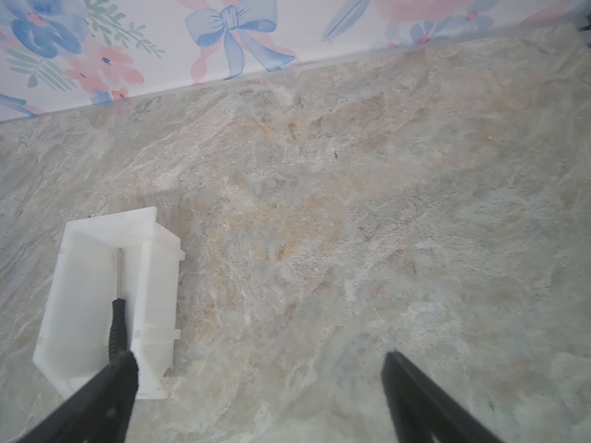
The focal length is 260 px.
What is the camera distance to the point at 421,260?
293mm

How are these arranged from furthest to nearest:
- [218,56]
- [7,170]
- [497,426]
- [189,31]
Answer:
[7,170]
[218,56]
[189,31]
[497,426]

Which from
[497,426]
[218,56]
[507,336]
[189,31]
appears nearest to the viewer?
[497,426]

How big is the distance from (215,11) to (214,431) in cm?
50.2

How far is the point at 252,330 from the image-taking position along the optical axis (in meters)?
0.291

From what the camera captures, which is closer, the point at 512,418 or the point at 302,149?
the point at 512,418

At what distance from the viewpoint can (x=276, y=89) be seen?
41.7 centimetres

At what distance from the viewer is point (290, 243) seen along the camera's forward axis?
32.0 centimetres

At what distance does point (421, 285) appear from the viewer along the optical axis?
284 mm

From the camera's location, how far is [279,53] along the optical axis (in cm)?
42.4

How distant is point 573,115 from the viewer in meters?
0.327

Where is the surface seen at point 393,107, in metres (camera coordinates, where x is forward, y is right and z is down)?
(0.368, 0.132, -0.146)

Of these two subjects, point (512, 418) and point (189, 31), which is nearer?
point (512, 418)

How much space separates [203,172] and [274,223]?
14.0cm

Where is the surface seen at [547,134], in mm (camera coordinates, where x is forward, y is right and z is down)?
(323, 282, -93)

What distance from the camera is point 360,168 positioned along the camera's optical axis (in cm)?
34.3

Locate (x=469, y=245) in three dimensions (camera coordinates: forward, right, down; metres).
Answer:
(0.292, 0.180, 0.023)

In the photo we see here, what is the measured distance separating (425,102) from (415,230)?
0.171 meters

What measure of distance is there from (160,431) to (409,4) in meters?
0.580

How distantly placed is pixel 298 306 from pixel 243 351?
0.076 meters

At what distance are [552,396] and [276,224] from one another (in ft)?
0.939

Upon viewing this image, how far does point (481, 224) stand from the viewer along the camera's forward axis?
0.297m
